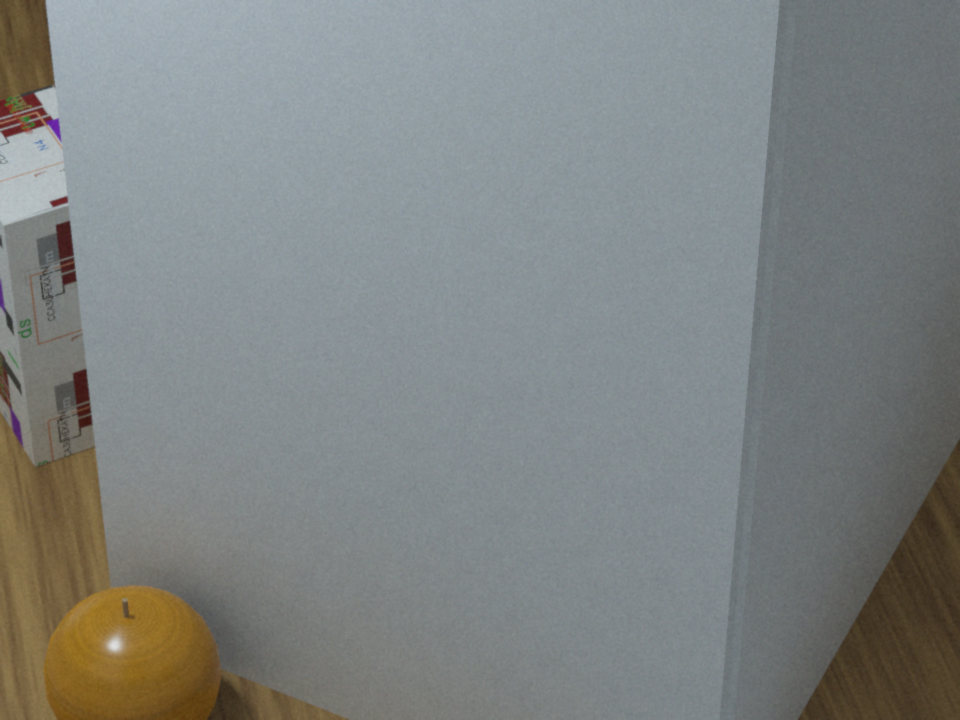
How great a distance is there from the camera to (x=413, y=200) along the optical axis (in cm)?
116.3

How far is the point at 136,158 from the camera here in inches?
48.16

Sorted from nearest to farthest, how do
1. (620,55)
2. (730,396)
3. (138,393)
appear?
(620,55) → (730,396) → (138,393)

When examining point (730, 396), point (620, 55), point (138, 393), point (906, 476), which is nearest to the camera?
point (620, 55)

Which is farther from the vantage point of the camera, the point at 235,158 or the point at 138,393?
the point at 138,393

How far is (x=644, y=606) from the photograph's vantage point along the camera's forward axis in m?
1.24

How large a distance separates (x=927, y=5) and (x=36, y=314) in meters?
0.48

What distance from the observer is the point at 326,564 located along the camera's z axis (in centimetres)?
132.5

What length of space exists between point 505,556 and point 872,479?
20.2cm

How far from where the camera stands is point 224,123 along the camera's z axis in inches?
46.72

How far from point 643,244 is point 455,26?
0.353 feet

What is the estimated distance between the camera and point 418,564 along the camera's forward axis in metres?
1.29

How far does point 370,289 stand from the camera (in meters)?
1.21

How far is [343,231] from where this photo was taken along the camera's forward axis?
3.911 feet

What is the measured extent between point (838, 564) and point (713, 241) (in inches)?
11.96

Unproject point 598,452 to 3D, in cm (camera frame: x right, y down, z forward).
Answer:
(4.7, 3.7, 120.0)

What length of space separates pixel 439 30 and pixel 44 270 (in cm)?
39.3

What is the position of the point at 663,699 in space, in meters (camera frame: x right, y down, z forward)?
(0.078, 0.144, 1.273)

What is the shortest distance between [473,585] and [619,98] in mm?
284

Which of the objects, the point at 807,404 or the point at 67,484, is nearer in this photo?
the point at 807,404

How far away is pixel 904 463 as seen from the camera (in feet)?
4.68

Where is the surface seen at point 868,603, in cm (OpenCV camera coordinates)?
(18.6, 11.7, 144.3)

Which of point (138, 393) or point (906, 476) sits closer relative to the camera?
point (138, 393)
